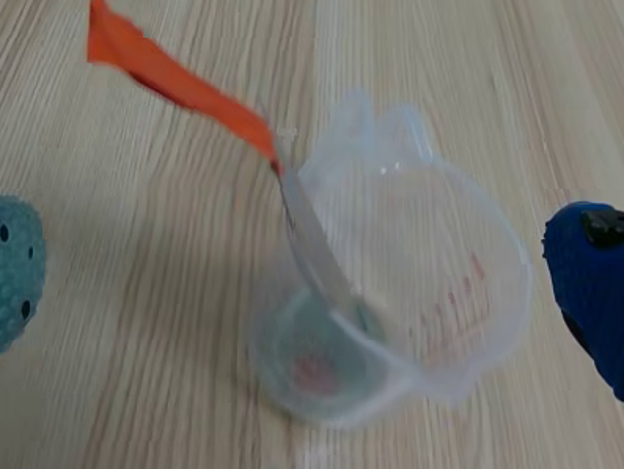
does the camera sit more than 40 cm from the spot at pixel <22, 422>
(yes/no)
no
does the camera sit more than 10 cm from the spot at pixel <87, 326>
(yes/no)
yes
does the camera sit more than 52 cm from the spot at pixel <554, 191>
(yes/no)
no
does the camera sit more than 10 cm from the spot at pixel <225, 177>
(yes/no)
yes
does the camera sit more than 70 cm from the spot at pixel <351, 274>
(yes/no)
no
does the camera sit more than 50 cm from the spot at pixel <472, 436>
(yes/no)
no
